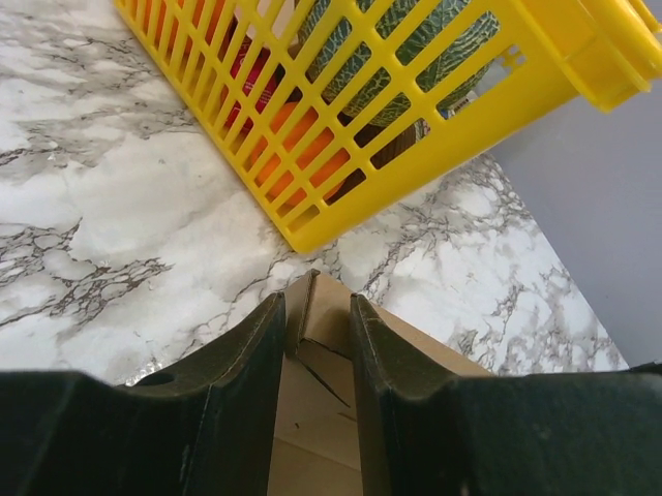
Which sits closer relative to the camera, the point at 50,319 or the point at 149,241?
the point at 50,319

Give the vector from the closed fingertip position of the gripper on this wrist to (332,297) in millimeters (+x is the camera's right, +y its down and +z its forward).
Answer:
(6, -2, 1)

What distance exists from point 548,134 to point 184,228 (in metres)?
0.588

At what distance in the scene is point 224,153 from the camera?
0.308 meters

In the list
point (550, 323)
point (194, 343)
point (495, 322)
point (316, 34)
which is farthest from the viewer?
point (550, 323)

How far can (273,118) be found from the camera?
9.98 inches

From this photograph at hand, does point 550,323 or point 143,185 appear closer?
point 143,185

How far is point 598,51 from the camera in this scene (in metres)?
0.134

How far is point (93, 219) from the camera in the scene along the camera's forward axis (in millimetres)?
243

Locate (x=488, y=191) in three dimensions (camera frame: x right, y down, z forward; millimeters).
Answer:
(222, -88, 580)

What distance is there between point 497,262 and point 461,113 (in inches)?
14.29

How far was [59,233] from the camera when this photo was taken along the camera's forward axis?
9.00 inches

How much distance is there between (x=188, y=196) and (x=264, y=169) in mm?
57

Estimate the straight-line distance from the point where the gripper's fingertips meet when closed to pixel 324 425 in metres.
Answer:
0.062

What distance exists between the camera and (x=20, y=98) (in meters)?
0.249

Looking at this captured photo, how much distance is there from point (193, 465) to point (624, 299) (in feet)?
2.367

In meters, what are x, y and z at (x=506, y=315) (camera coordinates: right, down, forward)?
(0.198, 0.072, 0.463)

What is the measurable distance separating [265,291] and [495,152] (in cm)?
55.3

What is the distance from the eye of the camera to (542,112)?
162 millimetres

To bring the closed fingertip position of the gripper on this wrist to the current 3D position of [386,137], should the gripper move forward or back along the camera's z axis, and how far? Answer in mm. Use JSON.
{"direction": "forward", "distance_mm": 60}

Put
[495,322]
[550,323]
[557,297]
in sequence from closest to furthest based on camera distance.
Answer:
1. [495,322]
2. [550,323]
3. [557,297]

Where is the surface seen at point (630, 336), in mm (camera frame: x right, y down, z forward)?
(455, 128, 615)

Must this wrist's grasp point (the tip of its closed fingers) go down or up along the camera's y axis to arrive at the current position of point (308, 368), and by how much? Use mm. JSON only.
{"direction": "down", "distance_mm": 22}

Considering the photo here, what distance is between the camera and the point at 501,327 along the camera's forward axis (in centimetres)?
44.8

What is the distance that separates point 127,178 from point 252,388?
0.227 metres

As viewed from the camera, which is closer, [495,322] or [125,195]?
[125,195]

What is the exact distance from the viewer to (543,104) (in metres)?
0.159
